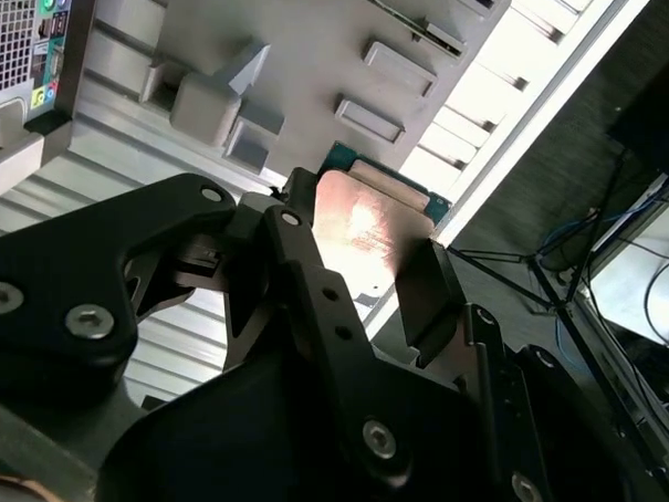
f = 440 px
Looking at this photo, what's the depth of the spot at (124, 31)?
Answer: Its depth is about 33.2cm.
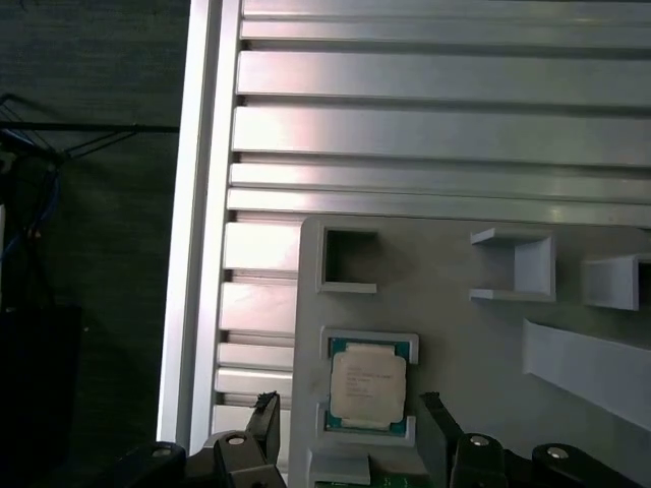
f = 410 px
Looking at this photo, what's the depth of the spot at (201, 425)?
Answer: Its depth is about 26.0cm.
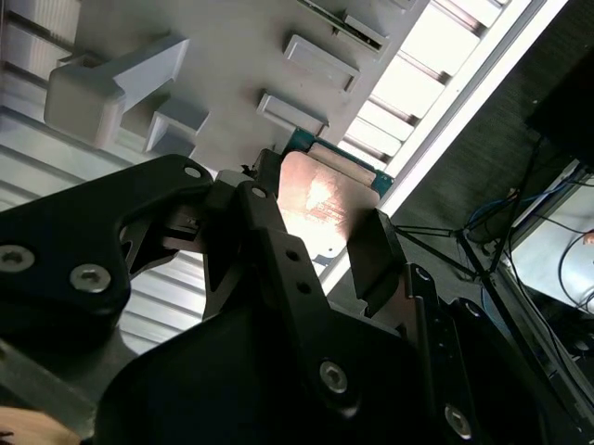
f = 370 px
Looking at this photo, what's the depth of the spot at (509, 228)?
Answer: Its depth is about 109.0cm.
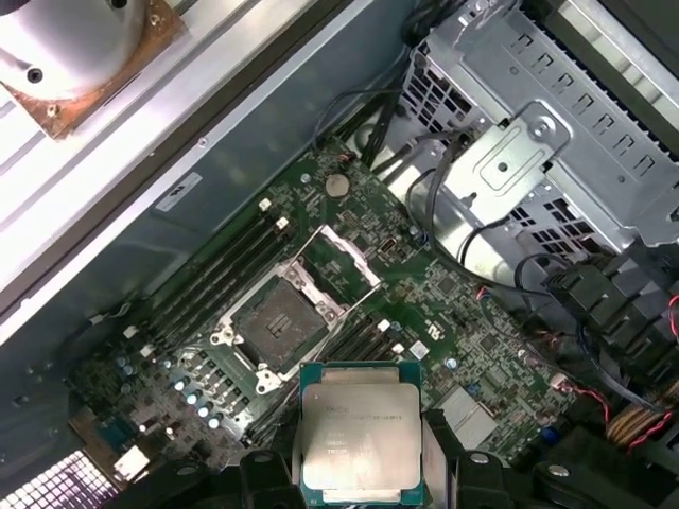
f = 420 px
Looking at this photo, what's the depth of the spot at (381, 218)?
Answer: Its depth is about 35.4cm.
